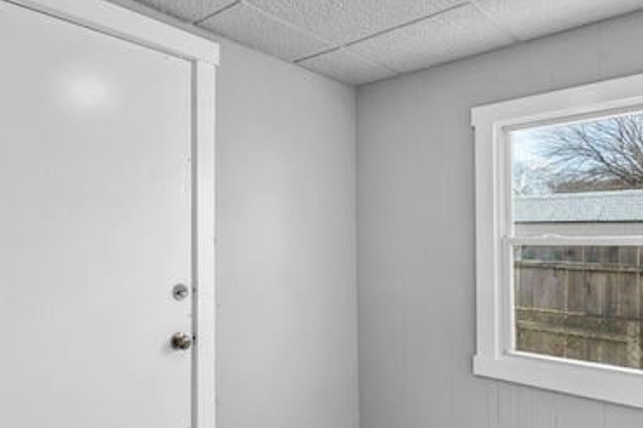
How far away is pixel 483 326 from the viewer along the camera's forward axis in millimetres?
2455

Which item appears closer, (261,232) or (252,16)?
(252,16)

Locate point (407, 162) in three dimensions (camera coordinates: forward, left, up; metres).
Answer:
(2.76, -0.47, 0.28)

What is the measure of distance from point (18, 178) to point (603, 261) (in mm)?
2361

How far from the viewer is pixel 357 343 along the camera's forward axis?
2.96m

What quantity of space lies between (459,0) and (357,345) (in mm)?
1935

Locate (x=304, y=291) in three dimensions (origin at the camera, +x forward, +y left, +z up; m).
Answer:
(2.63, 0.10, -0.42)

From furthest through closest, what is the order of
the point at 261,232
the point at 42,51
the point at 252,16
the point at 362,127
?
the point at 362,127
the point at 261,232
the point at 252,16
the point at 42,51

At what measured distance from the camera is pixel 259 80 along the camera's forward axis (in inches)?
94.7

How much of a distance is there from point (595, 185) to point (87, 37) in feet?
7.19

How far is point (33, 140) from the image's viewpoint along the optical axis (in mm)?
1554

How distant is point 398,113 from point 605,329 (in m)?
1.47

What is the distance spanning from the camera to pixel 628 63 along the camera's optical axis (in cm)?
212

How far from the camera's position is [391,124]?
2.83m

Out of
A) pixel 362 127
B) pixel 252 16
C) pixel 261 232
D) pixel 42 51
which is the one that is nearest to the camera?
pixel 42 51

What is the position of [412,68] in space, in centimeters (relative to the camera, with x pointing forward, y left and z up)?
(269, -48, 78)

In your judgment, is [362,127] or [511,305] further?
[362,127]

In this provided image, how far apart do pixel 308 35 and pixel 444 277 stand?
4.59 ft

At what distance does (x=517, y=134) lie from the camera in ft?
8.13

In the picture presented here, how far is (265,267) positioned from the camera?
241 centimetres

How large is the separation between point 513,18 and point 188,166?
1492 mm

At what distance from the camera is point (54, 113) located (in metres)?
1.61

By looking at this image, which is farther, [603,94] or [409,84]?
[409,84]
